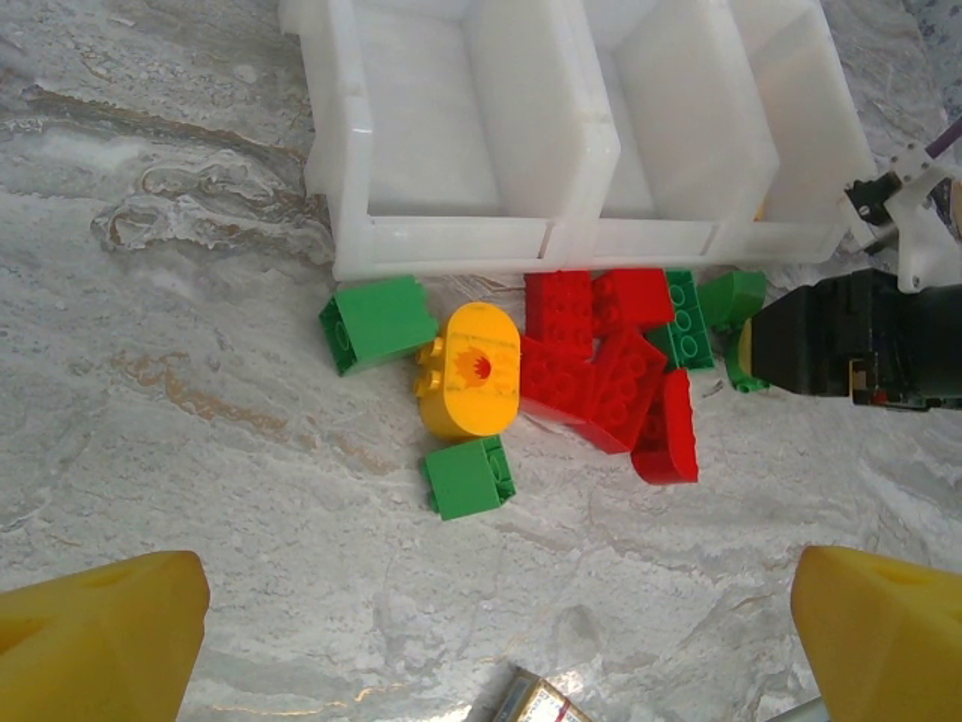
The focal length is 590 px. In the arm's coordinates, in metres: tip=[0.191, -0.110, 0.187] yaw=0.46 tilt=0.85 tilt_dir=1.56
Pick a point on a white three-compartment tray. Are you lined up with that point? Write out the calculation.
White three-compartment tray: at (451, 241)
Going straight down, the gripper lands at: (299, 555)
Gap right in the picture: about 0.050 m
Gap up in the picture: about 0.138 m
Picture right, in the arm's axes = (cos(yaw), sin(yaw)) = (cos(0.46), sin(0.46)) = (0.896, 0.444)
Picture up, in the arm's axes = (-sin(yaw), cos(yaw)) = (-0.444, 0.896)
Move = gap right * picture right + gap up * picture up = 0.050 * (0.896, 0.444) + 0.138 * (-0.444, 0.896) = (-0.016, 0.146) m
Goal = tip + move = (0.191, -0.110) + (-0.016, 0.146) = (0.175, 0.036) m
Length of the move = sqrt((-0.016)^2 + 0.146^2) = 0.147 m
Lined up (within 0.02 m)? 0.147 >= 0.02, so no
